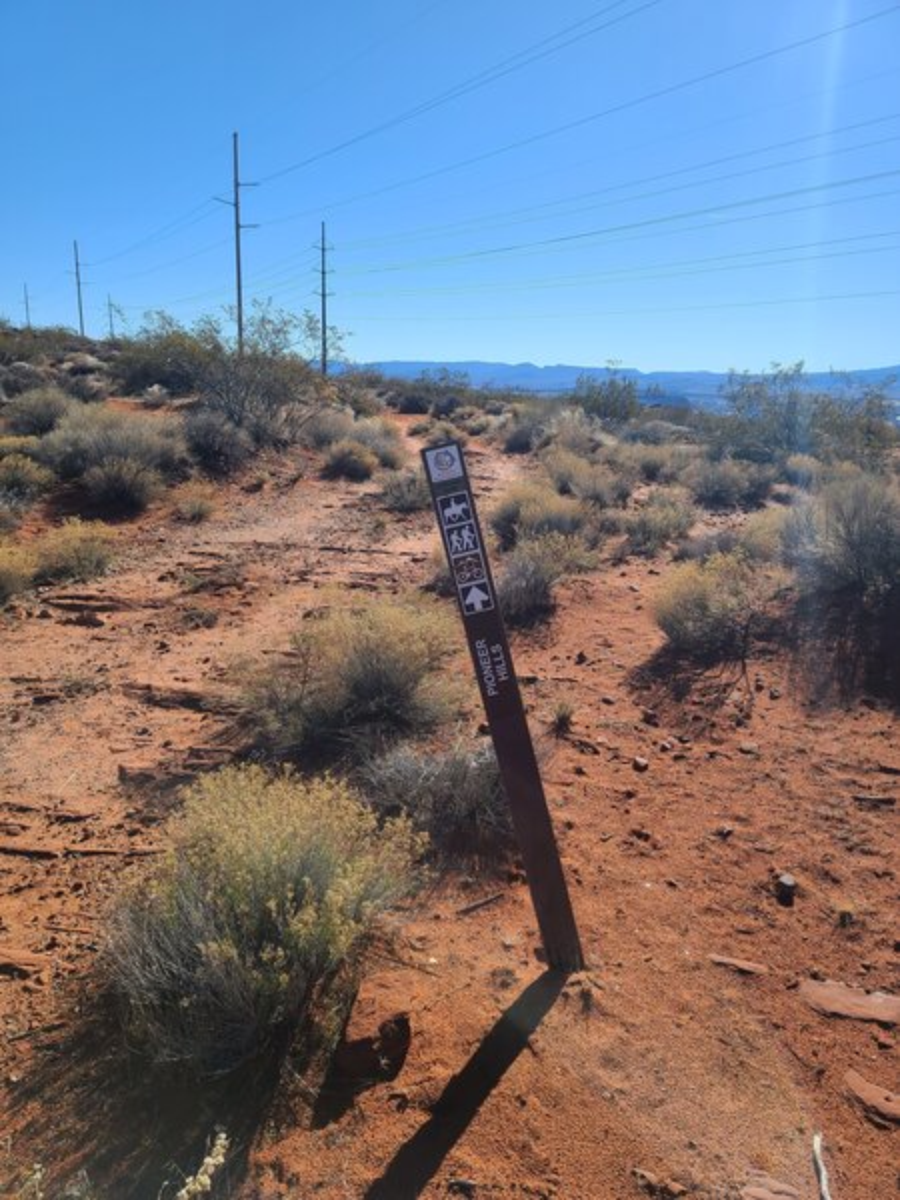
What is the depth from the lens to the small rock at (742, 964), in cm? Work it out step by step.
Opposite edges: (709, 958), (768, 972)
True size across the line of sight ≈ 27.3 cm
Size in pixels = √((768 - 709)² + (972 - 958)²) = 61 px
Focal length ≈ 790 px
Depth = focal length × true size / size in pixels = 790 × 27.3 / 61 = 353.6 cm
